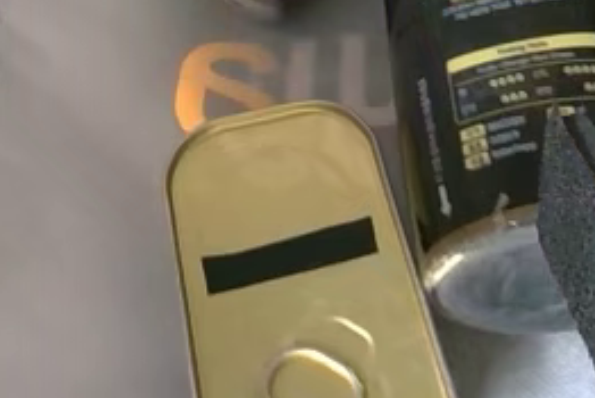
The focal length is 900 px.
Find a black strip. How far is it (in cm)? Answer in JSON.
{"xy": [334, 244], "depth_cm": 21.8}
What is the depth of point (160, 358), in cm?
26.4
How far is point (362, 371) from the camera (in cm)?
20.1
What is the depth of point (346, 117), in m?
0.237
